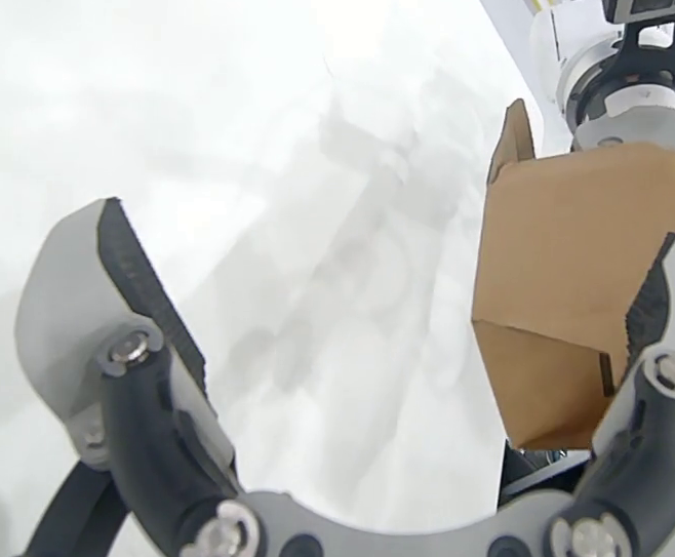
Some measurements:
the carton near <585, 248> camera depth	0.155m.
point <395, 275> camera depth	0.345m.
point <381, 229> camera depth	0.344m.
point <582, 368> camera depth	0.167m.
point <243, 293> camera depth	0.256m.
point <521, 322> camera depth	0.150m.
